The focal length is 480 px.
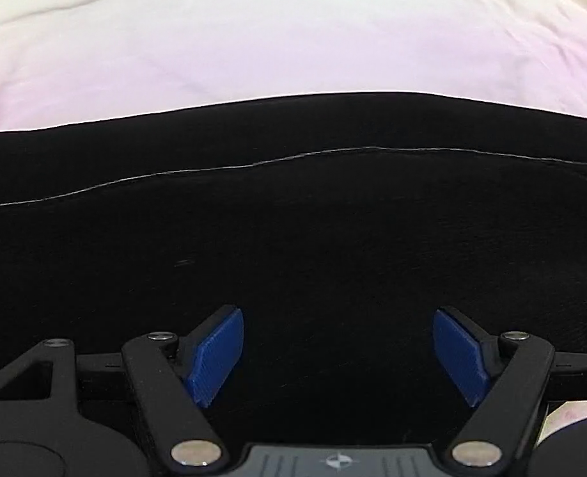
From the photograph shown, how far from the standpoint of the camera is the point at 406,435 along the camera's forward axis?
16.1cm

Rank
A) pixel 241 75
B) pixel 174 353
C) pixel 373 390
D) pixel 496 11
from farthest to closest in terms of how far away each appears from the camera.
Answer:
pixel 496 11, pixel 241 75, pixel 373 390, pixel 174 353

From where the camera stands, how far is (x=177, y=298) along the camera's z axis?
174 millimetres

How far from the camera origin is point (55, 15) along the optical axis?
28.4cm

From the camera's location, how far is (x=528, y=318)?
178mm

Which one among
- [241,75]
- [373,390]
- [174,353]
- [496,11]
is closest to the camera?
[174,353]

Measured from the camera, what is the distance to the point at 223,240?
0.186m

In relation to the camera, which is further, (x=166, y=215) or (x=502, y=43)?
(x=502, y=43)

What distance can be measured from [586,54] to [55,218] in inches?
17.49

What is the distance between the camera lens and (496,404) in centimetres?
7.0

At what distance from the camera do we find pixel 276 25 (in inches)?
11.90

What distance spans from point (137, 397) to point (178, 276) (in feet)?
0.335

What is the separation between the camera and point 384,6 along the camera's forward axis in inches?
12.98

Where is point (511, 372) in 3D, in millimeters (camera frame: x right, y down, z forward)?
(41, 26, 80)

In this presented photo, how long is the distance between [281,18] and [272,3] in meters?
0.019

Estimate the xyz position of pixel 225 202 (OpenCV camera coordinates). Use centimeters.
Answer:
(-2.8, -1.5, 19.3)

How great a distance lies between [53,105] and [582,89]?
15.57 inches

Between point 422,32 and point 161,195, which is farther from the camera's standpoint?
point 422,32

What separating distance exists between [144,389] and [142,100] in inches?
8.54

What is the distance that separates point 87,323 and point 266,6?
0.837 feet

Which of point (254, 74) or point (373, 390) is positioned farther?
point (254, 74)

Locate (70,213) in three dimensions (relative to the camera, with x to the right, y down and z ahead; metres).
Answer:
(-0.094, -0.009, 0.181)

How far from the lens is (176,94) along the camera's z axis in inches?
10.26
